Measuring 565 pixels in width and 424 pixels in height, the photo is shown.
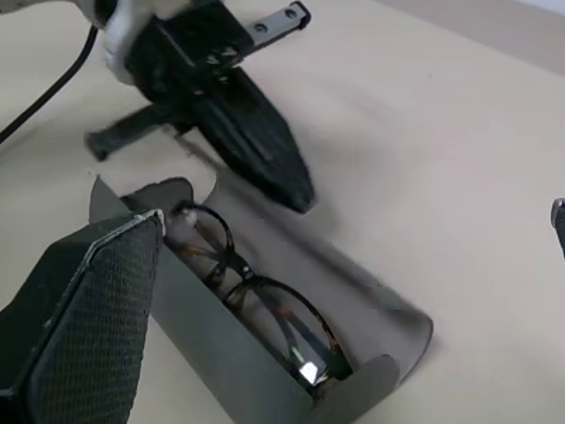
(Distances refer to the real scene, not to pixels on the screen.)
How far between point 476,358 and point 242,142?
5.57 inches

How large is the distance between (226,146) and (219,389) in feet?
0.362

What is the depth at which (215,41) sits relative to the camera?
25.3 centimetres

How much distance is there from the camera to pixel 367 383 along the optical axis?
21.0 cm

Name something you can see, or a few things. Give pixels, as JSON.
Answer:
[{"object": "glasses", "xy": [260, 289]}]

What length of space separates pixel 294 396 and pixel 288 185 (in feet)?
0.336

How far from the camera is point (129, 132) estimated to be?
268 mm

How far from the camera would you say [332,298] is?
0.832 feet

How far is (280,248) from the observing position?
0.900 feet

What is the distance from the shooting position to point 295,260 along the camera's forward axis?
10.58 inches

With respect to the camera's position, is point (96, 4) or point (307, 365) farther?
point (96, 4)

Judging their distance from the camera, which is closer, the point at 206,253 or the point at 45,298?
the point at 45,298

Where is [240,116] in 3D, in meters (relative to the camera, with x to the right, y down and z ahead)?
(-0.020, -0.045, 0.263)

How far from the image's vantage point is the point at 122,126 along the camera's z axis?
268 mm

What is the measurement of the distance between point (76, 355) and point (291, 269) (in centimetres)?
20.0

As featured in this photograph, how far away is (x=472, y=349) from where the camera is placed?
24.2 centimetres

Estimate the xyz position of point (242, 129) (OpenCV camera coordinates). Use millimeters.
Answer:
(-19, -39, 261)
